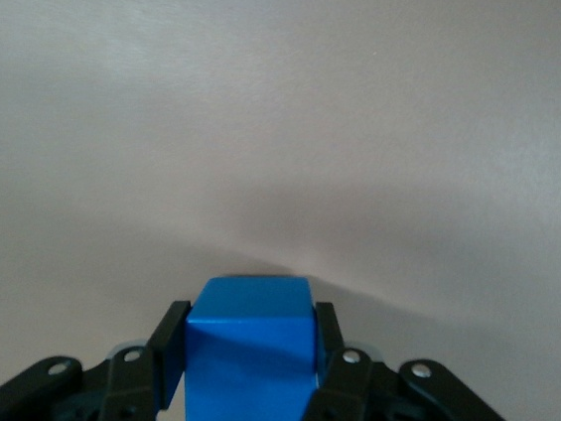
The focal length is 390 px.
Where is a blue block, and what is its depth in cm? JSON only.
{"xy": [250, 351], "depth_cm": 13.2}
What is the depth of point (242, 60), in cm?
17.9
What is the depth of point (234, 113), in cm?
18.2
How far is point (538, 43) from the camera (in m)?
0.172
